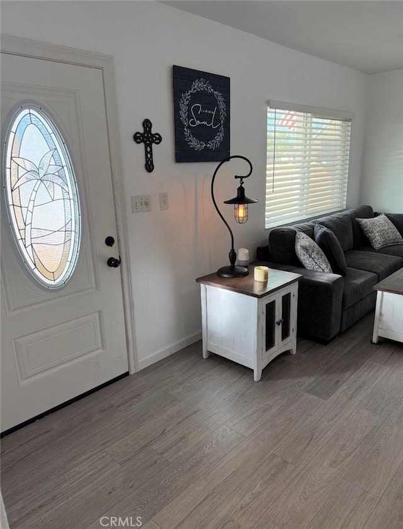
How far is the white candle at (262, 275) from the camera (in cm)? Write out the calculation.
Endpoints: (261, 266), (261, 282)
Actual size ≈ 11.5 cm
Size in pixels = 282 - 266 = 16 px
Focal length ≈ 370 px
Depth = focal length × actual size / size in pixels = 370 × 11.5 / 16 = 265.9 cm
